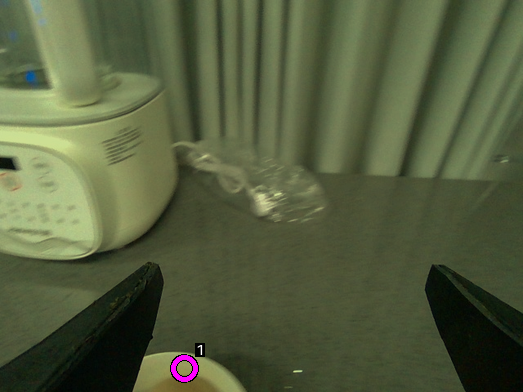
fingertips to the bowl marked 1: 17.1 centimeters
